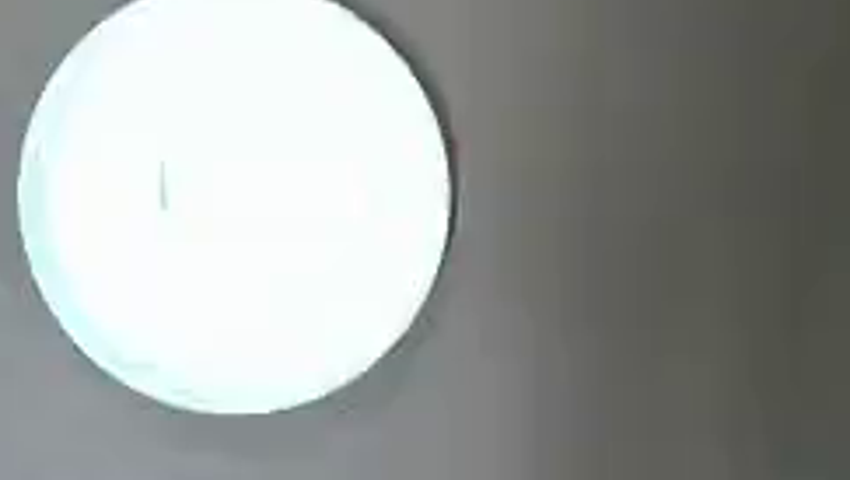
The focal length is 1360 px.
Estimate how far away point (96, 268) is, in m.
0.594
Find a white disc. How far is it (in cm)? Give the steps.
Location: (236, 159)
Opposite edges: (19, 194), (449, 194)
Size in the image = 449 − 19 = 430 px
Physical size ≈ 18.6 cm
Depth = focal length × physical size / size in the image = 1360 × 18.6 / 430 = 58.8 cm
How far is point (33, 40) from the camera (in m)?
0.590
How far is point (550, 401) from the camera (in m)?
0.606
